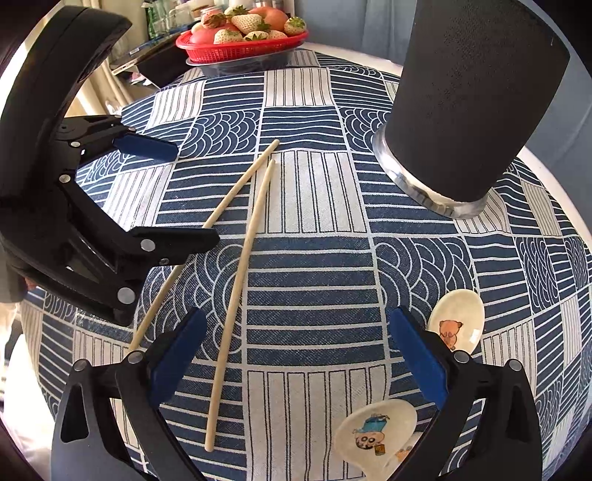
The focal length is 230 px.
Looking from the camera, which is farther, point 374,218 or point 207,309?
point 374,218

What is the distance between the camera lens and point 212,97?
20.9 centimetres

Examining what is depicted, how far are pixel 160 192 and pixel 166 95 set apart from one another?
171 mm

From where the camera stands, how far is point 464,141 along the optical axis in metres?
0.096

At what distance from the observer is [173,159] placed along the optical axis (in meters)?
0.171

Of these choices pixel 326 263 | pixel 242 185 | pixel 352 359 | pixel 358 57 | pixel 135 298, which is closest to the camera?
pixel 135 298

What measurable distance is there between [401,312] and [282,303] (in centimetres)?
6.2

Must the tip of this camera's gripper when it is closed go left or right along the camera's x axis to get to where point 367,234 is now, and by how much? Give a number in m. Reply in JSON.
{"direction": "right", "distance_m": 0.043}

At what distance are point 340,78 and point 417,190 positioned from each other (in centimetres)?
18.0

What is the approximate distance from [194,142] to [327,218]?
0.144 metres

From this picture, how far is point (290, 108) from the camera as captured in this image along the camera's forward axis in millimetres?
199

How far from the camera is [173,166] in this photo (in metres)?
0.169

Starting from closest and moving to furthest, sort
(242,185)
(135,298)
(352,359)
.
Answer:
1. (135,298)
2. (352,359)
3. (242,185)

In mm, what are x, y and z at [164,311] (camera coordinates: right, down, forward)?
(-78, 39, 117)

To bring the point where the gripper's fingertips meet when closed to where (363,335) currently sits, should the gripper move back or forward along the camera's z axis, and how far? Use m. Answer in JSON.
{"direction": "back", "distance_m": 0.020}

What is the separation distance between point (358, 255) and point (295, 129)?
126 millimetres

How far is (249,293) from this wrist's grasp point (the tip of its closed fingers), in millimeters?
29

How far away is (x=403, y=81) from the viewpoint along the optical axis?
11.2cm

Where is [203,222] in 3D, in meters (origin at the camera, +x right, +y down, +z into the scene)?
(-0.061, -0.016, 0.142)

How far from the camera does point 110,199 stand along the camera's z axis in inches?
6.21

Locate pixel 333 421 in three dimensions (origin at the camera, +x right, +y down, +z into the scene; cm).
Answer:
(2.0, 8.9, 8.9)

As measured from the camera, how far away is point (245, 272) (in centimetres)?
12.5

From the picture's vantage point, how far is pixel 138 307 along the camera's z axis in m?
0.117

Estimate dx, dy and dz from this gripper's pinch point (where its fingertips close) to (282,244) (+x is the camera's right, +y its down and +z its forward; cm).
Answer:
(-0.8, -3.7, 0.4)

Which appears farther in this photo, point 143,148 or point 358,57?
point 358,57

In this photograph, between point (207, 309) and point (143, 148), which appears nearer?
point (207, 309)

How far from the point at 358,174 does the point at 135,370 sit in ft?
0.566
